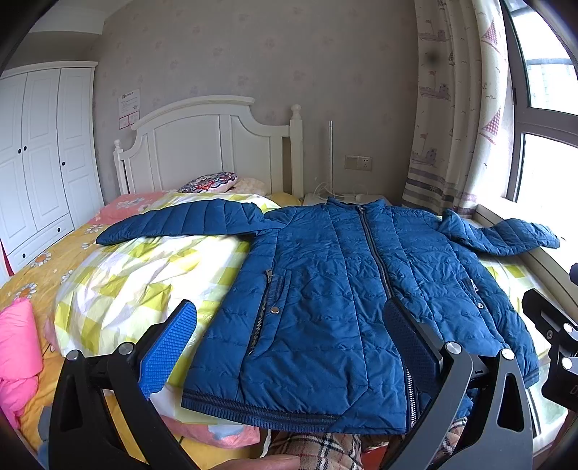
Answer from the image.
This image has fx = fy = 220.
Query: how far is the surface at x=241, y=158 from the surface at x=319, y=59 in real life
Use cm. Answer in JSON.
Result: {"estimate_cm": 82.2}
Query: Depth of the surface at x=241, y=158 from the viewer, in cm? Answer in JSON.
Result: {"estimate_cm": 133.8}
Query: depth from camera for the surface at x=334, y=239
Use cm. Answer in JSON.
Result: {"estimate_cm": 51.4}
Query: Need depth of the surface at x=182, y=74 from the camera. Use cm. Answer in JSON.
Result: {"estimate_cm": 111.0}
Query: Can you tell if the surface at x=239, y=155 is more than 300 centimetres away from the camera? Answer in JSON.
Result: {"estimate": false}
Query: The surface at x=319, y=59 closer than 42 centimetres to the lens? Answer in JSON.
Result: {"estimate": false}
